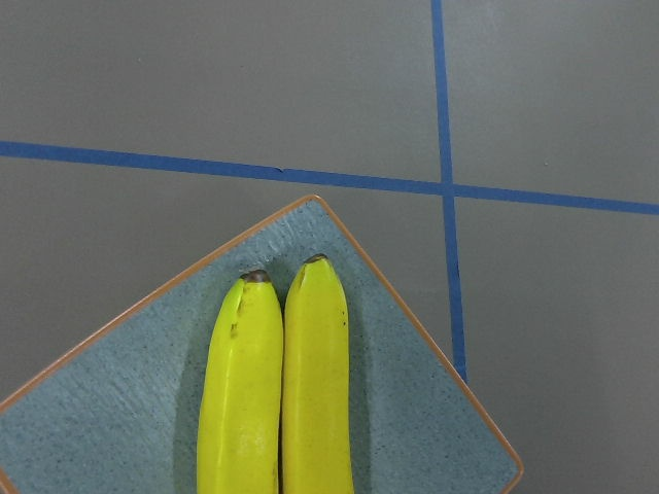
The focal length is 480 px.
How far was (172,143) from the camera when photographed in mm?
334

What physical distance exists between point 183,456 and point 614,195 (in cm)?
41.0

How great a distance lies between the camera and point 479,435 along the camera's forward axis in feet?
0.932

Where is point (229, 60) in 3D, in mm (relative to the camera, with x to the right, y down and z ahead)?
(-75, -142, 358)

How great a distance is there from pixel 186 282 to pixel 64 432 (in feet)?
0.303

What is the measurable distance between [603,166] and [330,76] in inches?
10.34

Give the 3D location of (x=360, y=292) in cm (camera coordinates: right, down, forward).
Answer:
(1.9, 2.6, 28.5)

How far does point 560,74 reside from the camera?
1.454ft

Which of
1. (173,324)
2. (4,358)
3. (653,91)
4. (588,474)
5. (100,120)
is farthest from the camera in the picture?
(653,91)

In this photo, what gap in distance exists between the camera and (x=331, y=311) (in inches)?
9.79

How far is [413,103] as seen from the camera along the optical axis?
1.291 feet

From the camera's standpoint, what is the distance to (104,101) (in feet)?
1.074

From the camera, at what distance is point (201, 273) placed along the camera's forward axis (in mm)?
262

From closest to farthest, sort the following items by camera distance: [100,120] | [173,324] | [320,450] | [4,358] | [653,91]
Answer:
1. [320,450]
2. [173,324]
3. [4,358]
4. [100,120]
5. [653,91]

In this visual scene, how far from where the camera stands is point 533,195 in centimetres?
40.6

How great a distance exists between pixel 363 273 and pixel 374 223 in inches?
3.28

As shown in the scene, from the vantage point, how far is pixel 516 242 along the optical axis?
392 millimetres

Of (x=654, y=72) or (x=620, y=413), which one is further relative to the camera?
(x=654, y=72)

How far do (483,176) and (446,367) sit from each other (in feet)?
0.592

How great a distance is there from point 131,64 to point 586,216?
0.386 metres

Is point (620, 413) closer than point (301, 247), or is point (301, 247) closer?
point (301, 247)

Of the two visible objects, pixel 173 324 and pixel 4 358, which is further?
pixel 4 358

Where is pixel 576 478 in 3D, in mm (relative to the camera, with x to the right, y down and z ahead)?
(187, 174, 362)
